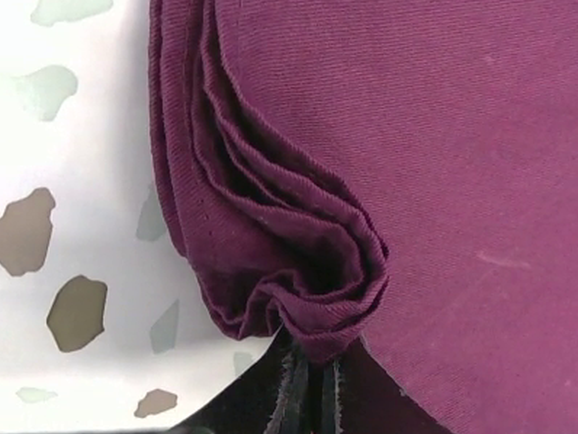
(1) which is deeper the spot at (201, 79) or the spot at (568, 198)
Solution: the spot at (568, 198)
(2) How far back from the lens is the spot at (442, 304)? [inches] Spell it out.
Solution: six inches
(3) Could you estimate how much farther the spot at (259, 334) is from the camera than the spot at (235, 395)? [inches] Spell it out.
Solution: two inches
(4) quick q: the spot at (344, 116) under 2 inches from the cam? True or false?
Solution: false
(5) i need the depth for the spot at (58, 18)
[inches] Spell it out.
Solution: four inches
